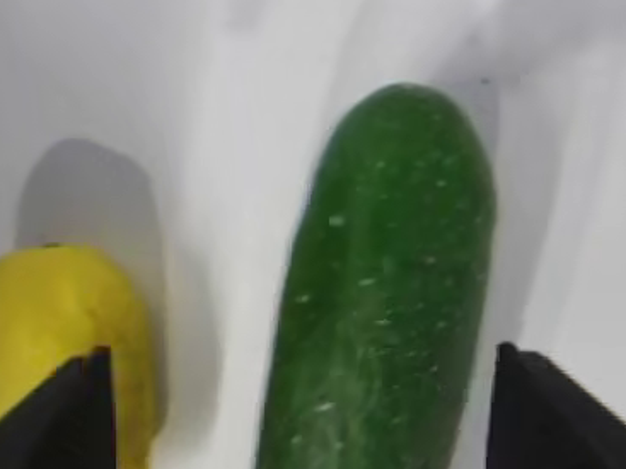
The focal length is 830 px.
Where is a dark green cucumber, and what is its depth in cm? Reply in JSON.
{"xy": [388, 278], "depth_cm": 17.4}
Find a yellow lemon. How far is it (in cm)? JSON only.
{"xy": [50, 304], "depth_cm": 21.1}
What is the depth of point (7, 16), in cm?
24.7
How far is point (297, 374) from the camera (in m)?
0.188
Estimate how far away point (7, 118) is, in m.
0.250
